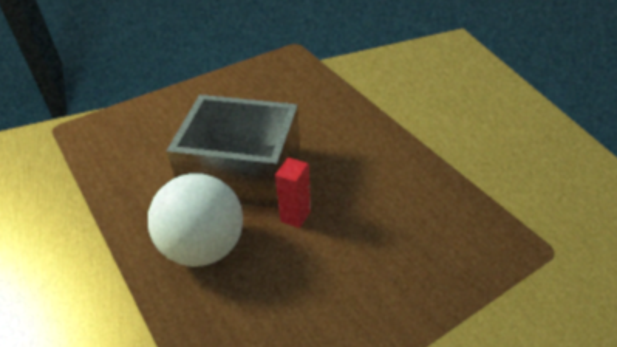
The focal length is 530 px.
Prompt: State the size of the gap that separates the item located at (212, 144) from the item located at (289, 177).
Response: around 0.7 cm

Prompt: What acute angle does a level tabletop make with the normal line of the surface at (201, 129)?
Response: around 1 deg

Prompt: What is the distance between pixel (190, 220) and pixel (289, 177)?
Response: around 8.5 cm

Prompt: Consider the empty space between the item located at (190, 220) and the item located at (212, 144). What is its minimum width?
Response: around 1.9 cm

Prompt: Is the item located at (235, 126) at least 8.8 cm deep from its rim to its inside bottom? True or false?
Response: false

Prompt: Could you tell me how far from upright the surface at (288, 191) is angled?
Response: around 0 deg

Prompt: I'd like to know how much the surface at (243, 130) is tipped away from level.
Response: around 90 deg

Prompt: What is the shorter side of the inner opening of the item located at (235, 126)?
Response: around 7.0 cm

